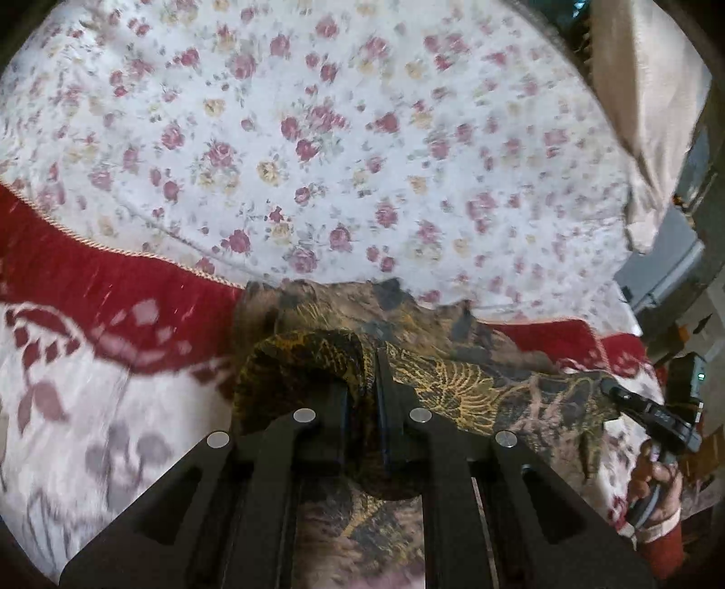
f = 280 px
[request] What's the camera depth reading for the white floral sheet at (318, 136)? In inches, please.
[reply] 10.1 inches
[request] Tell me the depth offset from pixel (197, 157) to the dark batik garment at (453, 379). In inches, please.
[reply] -3.2 inches
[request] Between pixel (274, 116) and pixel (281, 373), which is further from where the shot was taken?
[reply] Pixel (274, 116)
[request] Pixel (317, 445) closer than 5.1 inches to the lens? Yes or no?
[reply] Yes
